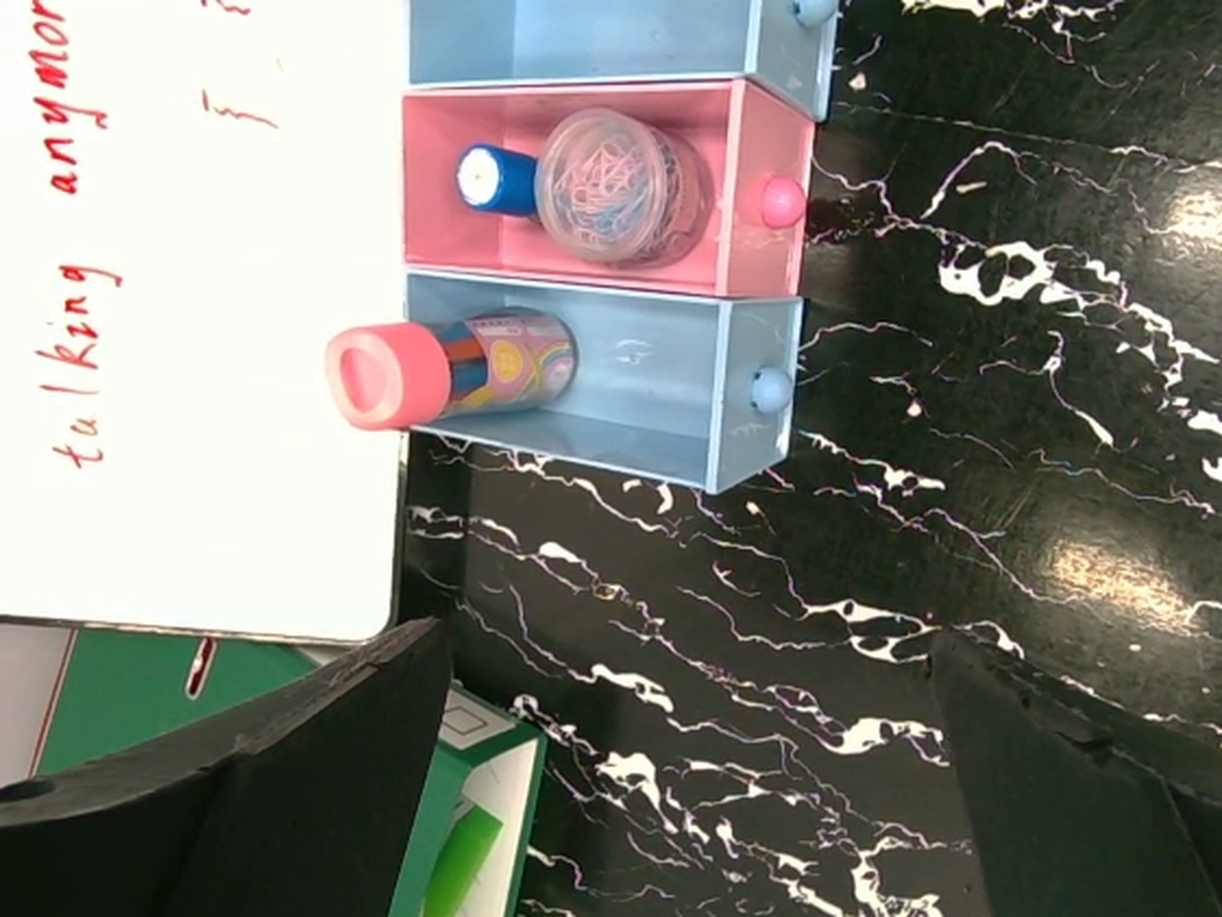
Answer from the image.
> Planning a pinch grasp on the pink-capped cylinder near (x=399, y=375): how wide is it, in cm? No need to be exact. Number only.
4
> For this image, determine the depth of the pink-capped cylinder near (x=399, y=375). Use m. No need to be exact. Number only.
0.33
